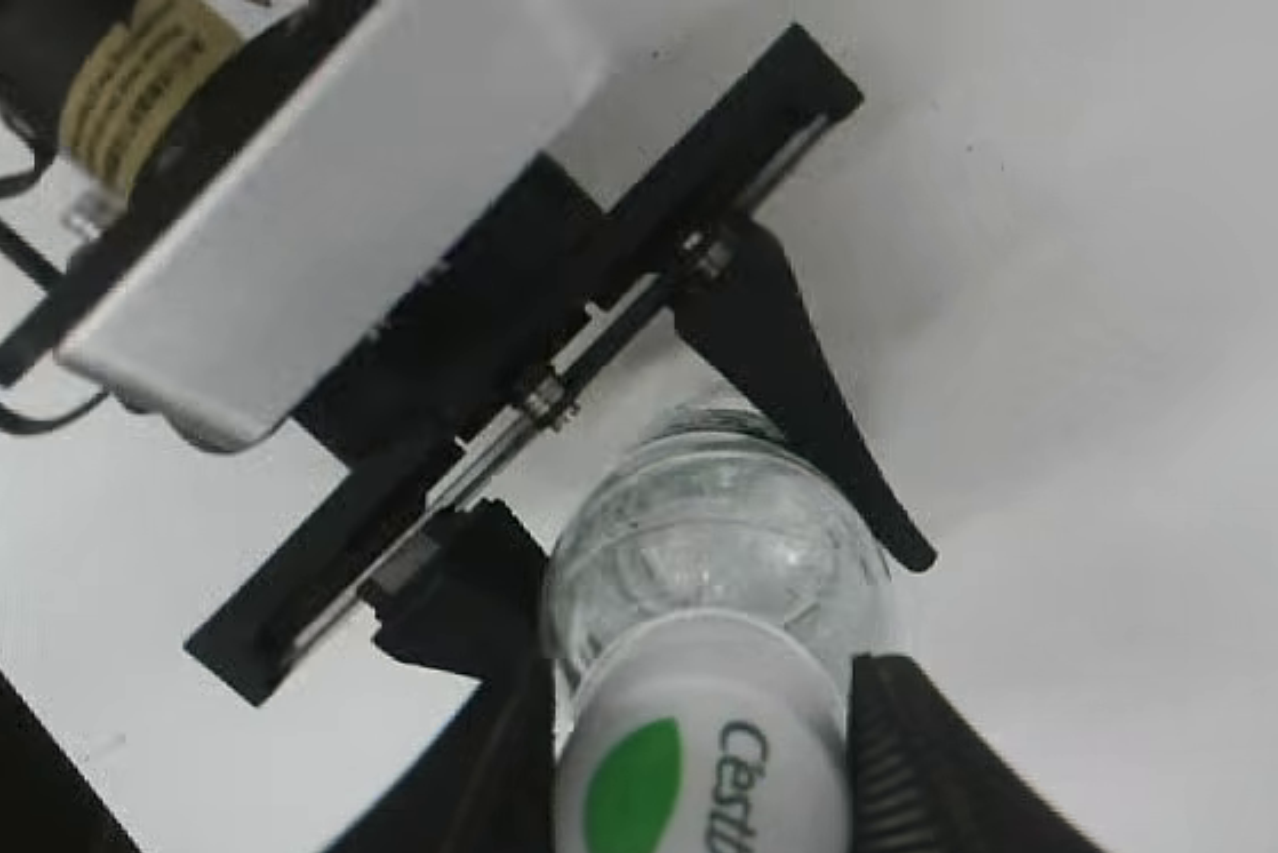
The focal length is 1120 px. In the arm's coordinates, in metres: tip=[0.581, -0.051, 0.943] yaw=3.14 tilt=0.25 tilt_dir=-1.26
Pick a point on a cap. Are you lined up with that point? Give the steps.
Cap: at (698, 819)
Where the gripper would land: (705, 742)
Offset right in the picture ≈ 0.000 m
Offset up in the picture ≈ -0.006 m
Picture right, in the arm's axes = (cos(yaw), sin(yaw)) = (cos(3.14), sin(3.14)) = (-1.000, 0.002)
Picture up, in the arm's axes = (-sin(yaw), cos(yaw)) = (-0.002, -1.000)
Move = offset right × picture right + offset up × picture up = 0.000 × (-1.000, 0.002) + (-0.006) × (-0.002, -1.000) = (0.000, 0.006) m
New position = tip + move = (0.581, -0.051) + (0.000, 0.006) = (0.581, -0.045) m
Length of the move = √(0.000² + 0.006²) = 0.006 m
Lined up (within 0.02 m)? 0.006 < 0.02, so yes
